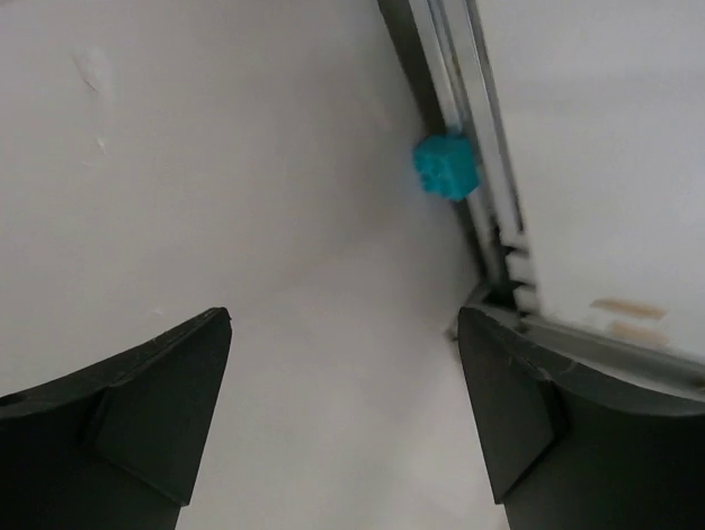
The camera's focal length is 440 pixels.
Taking depth into account, what's the distance between the surface at <685, 378> and the surface at <74, 455>? about 0.277m
How far is it from the surface at <622, 86> over to the surface at <211, 206>? about 0.164m
Camera distance of the surface at <685, 378>? about 0.231m
